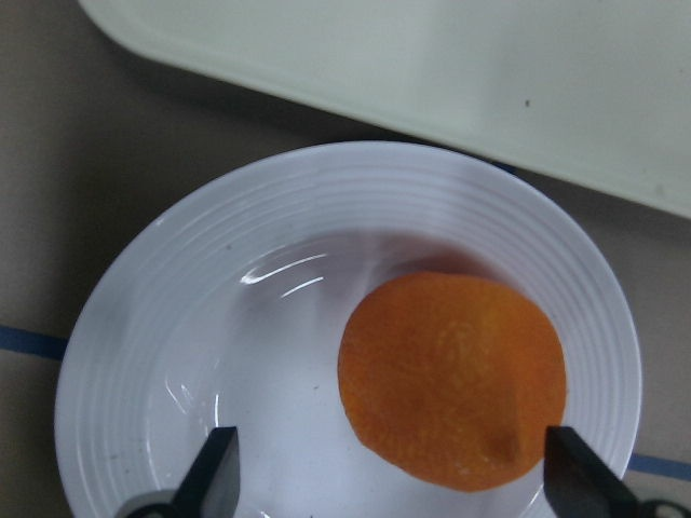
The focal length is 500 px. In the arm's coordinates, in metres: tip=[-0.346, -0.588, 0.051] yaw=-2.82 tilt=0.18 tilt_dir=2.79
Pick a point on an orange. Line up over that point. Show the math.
Orange: at (454, 378)
Going straight down, the gripper lands at: (386, 437)
Gap right in the picture ≈ 0.020 m
Gap up in the picture ≈ 0.022 m
Picture right, in the arm's axes = (cos(yaw), sin(yaw)) = (cos(-2.82), sin(-2.82)) = (-0.949, -0.316)
Picture up, in the arm's axes = (-sin(yaw), cos(yaw)) = (0.316, -0.949)
Move = gap right × picture right + gap up × picture up = 0.020 × (-0.949, -0.316) + 0.022 × (0.316, -0.949) = (-0.012, -0.027) m
New position = tip + move = (-0.346, -0.588) + (-0.012, -0.027) = (-0.358, -0.615) m
Distance to move = √((-0.012)² + (-0.027)²) = 0.030 m
Already lined up (within 0.02 m)? 0.030 ≥ 0.02, so no
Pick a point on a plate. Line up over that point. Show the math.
Plate: at (163, 325)
Going straight down, the gripper lands at: (386, 437)
Gap right in the picture ≈ -0.072 m
Gap up in the picture ≈ 0.034 m
Picture right, in the arm's axes = (cos(yaw), sin(yaw)) = (cos(-2.82), sin(-2.82)) = (-0.949, -0.316)
Picture up, in the arm's axes = (-sin(yaw), cos(yaw)) = (0.316, -0.949)
Move = gap right × picture right + gap up × picture up = -0.072 × (-0.949, -0.316) + 0.034 × (0.316, -0.949) = (0.079, -0.010) m
New position = tip + move = (-0.346, -0.588) + (0.079, -0.010) = (-0.267, -0.598) m
Distance to move = √(0.079² + (-0.010)²) = 0.080 m
Already lined up (within 0.02 m)? 0.080 ≥ 0.02, so no
